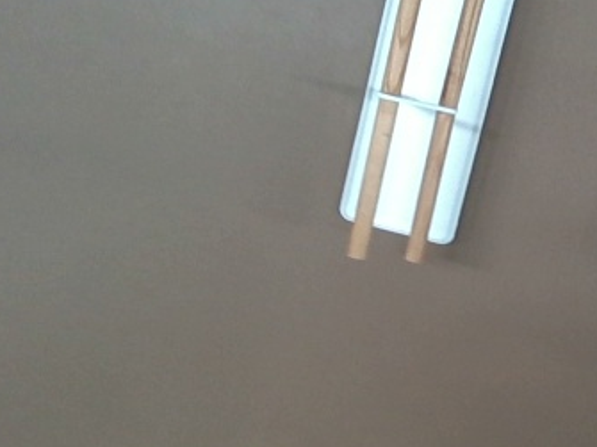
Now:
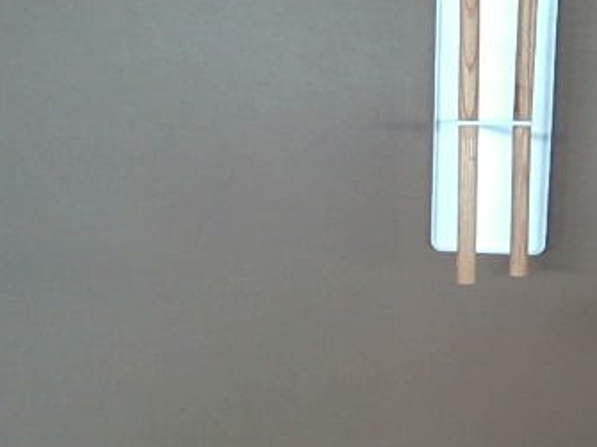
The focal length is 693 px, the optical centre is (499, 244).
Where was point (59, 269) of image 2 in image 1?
out of view
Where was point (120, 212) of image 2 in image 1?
[21, 109]
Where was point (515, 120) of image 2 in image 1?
[440, 105]
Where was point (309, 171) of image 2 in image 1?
[229, 110]
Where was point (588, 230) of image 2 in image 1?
[499, 230]
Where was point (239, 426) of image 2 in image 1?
[107, 354]
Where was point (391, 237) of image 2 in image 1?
[300, 195]
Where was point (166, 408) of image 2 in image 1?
[33, 321]
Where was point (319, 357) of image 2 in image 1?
[204, 300]
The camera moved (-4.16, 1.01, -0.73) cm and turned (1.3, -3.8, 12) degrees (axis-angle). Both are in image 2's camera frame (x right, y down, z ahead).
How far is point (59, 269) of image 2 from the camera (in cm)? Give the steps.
Match in image 1: out of view, so can't triangulate
Depth ≈ 65.8 cm
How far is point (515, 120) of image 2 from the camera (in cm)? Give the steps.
Match in image 1: (440, 105)
Lens distortion: small
Corrected for the turn = (440, 105) rotated by (-1.3, 3.8, -12) degrees = (460, 132)
Parallax in x = 460 - 515 = -55 px
Pixels from centre = 460 - 499 = -39 px
Depth = (focal length * move right - pixels from centre * move ahead) / parallax = (693 * (-4.16) - (-39) * (-0.73)) / (-55) = (-2882.88 - 28.47) / (-55) = -2911.35 / (-55) = 52.9 cm
